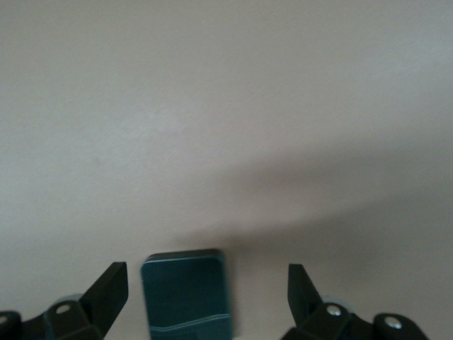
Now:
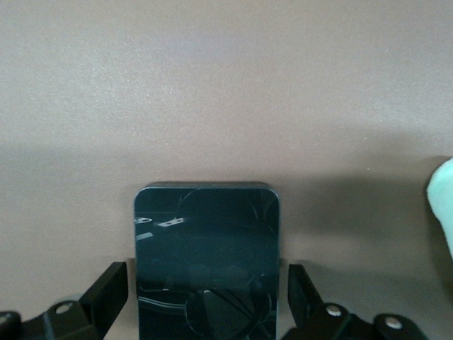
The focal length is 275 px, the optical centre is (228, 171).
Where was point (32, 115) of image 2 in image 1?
[432, 103]
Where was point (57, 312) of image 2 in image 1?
on the gripper
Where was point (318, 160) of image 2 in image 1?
out of view
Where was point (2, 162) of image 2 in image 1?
[421, 139]
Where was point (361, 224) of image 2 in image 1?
out of view
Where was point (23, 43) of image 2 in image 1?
[416, 62]
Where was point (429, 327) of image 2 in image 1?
out of view
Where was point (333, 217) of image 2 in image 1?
out of view
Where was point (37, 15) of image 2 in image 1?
[420, 43]
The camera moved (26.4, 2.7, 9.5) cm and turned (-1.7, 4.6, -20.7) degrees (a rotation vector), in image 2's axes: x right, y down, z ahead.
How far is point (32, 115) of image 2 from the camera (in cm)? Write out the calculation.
In image 1: (432, 103)
Lens distortion: small
Without the rotation = (432, 103) rotated by (1.7, -4.6, 20.7) degrees = (412, 167)
Disparity in x = 412 − 32 = 380 px
Pixels from centre = 412 − 228 = 184 px
Depth = (focal length × move right − pixels from centre × move ahead) / disparity = (275 × 26.4 − 184 × 9.5) / 380 = (7260 − 1748) / 380 = 5512 / 380 = 14.5 cm
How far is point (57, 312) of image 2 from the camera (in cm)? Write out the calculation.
In image 1: it moves with the camera, so can't triangulate
Estimated depth ≈ 10.3 cm
